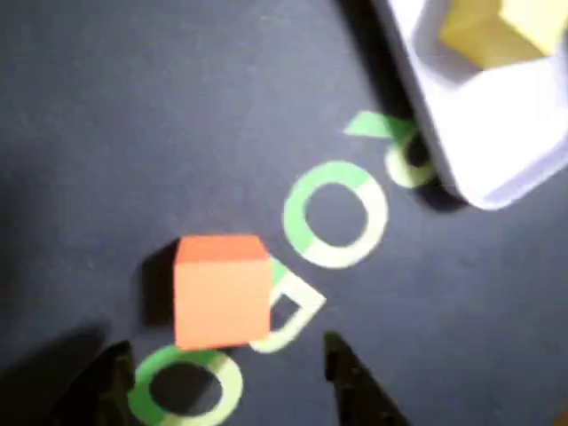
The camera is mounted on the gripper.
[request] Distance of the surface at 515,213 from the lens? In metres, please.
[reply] I'd estimate 0.143 m.
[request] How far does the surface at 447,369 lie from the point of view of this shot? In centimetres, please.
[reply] 15.6 cm.
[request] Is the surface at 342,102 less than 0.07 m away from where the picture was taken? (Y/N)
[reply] N
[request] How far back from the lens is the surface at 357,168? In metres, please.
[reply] Roughly 0.118 m from the viewpoint.
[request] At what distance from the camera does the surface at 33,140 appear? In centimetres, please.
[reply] Maybe 9.1 cm.
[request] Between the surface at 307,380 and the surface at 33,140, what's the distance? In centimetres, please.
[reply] approx 13.5 cm
